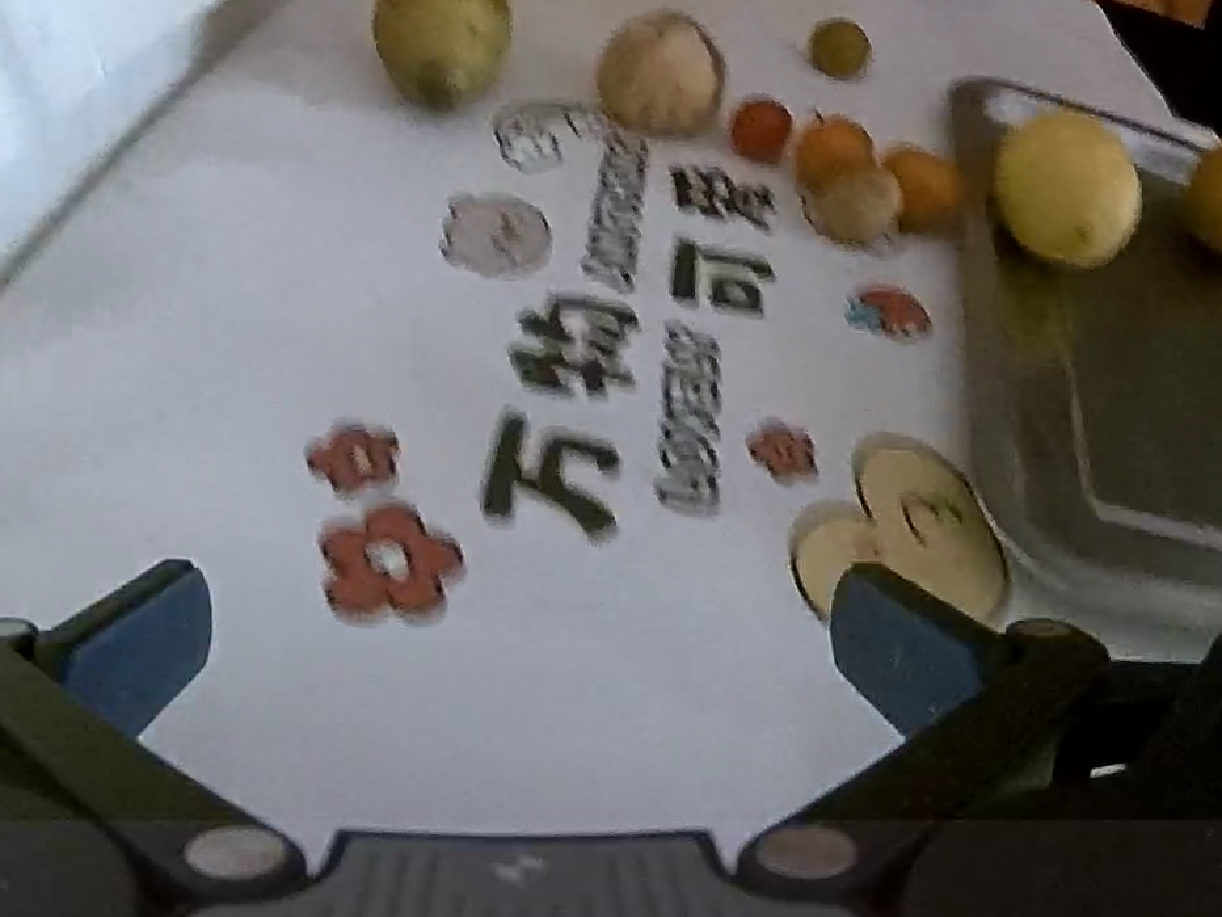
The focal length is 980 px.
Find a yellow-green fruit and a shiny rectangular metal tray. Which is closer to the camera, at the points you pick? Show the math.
Yellow-green fruit: pixel (443, 19), depth ≈ 33.0 cm
Shiny rectangular metal tray: pixel (1185, 428), depth ≈ 26.8 cm
Depths: 26.8 < 33.0
Closer: shiny rectangular metal tray
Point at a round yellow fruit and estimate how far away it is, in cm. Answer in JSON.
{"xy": [1062, 173], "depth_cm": 30.4}
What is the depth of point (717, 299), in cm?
29.1
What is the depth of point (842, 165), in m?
0.322
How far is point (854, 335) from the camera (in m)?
0.286
